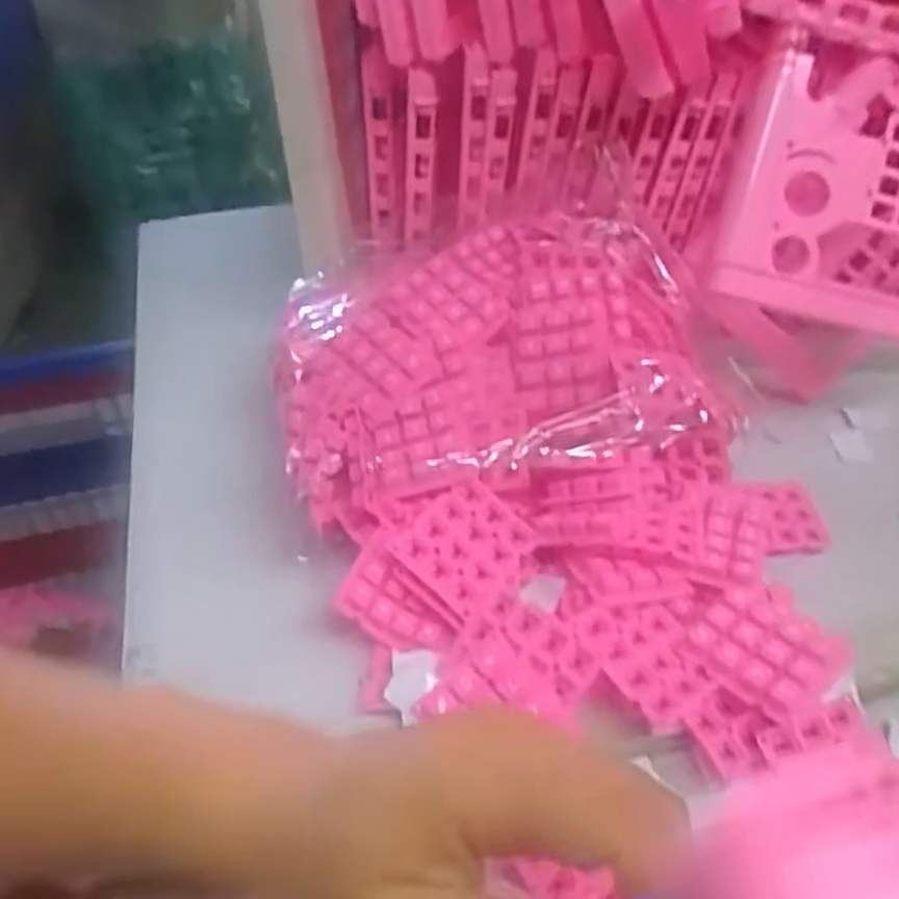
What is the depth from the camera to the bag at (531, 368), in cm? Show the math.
Opposite edges: (282, 427), (689, 300)
Physical size parallel to the image plane ~ 24.0 cm
Apparent size = sqrt((689 - 282)**2 + (427 - 300)**2) = 426 px
Focal length ~ 830 px
Depth = focal length * physical size / apparent size = 830 * 24.0 / 426 = 46.8 cm
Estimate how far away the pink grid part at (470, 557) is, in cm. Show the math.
Opposite edges: (419, 584), (512, 509)
Physical size parallel to the image plane ~ 5.8 cm
Apparent size = sqrt((512 - 419)**2 + (584 - 509)**2) = 119 px
Depth = focal length * physical size / apparent size = 830 * 5.8 / 119 = 40.5 cm
